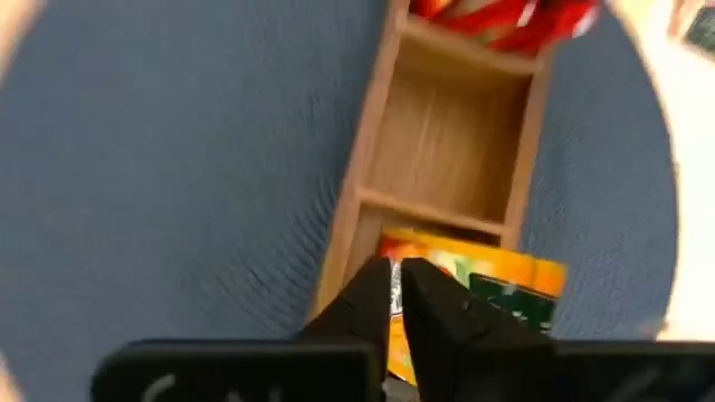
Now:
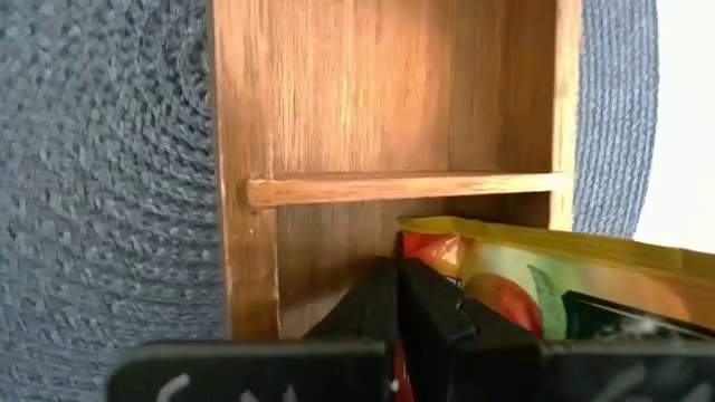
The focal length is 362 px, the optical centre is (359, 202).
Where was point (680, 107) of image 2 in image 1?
[704, 248]
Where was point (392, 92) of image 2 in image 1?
[450, 206]
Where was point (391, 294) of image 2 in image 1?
on the gripper
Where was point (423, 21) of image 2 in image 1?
[474, 170]
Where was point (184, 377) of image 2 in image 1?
on the gripper
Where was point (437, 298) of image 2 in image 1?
on the gripper
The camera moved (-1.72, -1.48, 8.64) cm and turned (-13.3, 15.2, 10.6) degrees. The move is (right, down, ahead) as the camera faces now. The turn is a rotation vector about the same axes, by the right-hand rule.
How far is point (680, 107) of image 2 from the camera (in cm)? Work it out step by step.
In image 1: (704, 248)
Lens distortion: small
Corrected for the turn = (704, 248) rotated by (13.3, -15.2, -10.6) degrees = (554, 117)
Parallax in x = 554 - 680 = -126 px
Pixels from centre = 554 - 359 = 195 px
Depth = (focal length * move right - pixels from centre * move ahead) / parallax = (362 * (-1.72) - 195 * 8.64) / (-126) = (-622.64 - 1684.8) / (-126) = -2307.44 / (-126) = 18.3 cm
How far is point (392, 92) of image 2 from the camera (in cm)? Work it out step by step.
In image 1: (450, 206)
Lens distortion: small
Corrected for the turn = (450, 206) rotated by (13.3, -15.2, -10.6) degrees = (345, 114)
Parallax in x = 345 - 392 = -47 px
Pixels from centre = 345 - 359 = -14 px
Depth = (focal length * move right - pixels from centre * move ahead) / parallax = (362 * (-1.72) - (-14) * 8.64) / (-47) = (-622.64 - (-120.96)) / (-47) = -501.68 / (-47) = 10.7 cm
